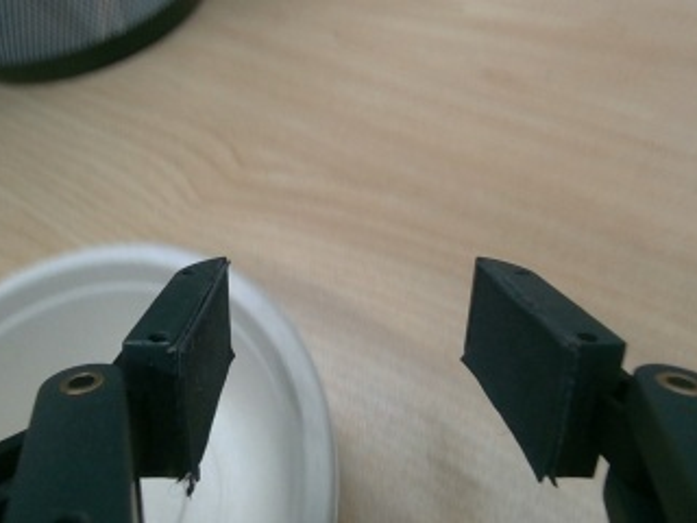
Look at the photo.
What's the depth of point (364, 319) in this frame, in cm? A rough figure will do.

18 cm

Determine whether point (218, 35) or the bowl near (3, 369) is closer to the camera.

the bowl near (3, 369)

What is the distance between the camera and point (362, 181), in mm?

214 mm

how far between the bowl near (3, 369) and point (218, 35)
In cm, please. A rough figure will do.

23 cm

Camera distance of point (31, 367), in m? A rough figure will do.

0.15 m

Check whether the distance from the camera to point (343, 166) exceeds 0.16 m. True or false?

true

